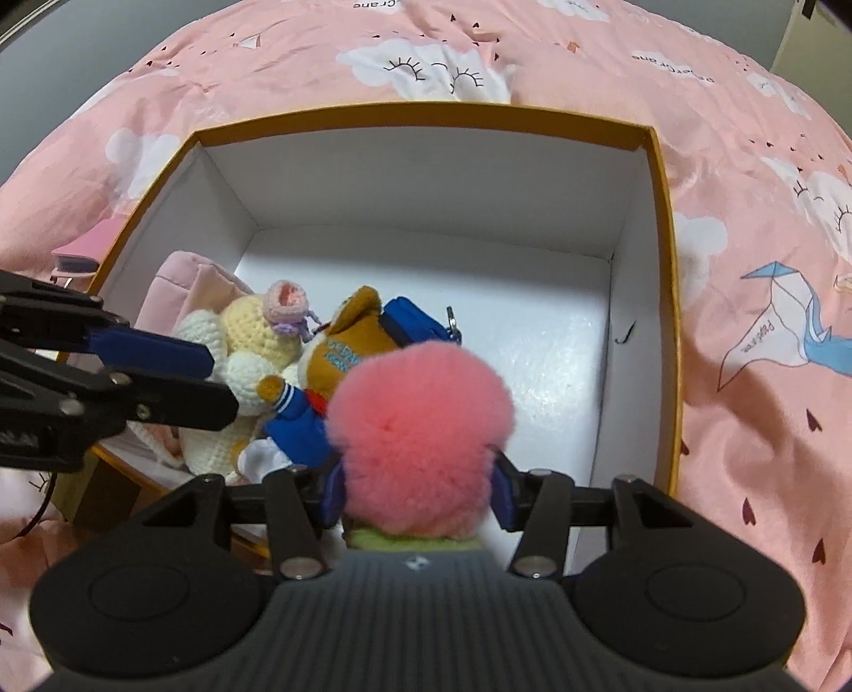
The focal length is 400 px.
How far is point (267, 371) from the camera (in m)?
0.200
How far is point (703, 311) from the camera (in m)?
0.194
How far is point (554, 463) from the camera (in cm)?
21.1
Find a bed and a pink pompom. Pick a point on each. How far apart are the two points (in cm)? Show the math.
Bed: pixel (746, 372), depth ≈ 16.0 cm
Pink pompom: pixel (420, 420), depth ≈ 11.7 cm
Gap in the image plane ≈ 17.4 cm
Depth gap = 16.0 − 11.7 = 4.3 cm
Straight-line distance = √(gap in the image plane² + depth gap²) = √(17.4² + 4.3²) = 17.9 cm
